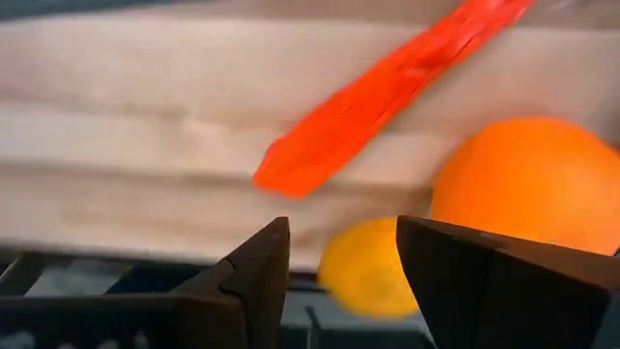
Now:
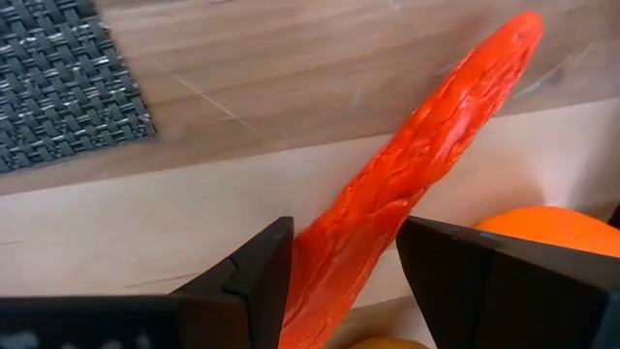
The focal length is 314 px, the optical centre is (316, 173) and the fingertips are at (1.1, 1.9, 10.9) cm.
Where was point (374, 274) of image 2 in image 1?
[370, 148]
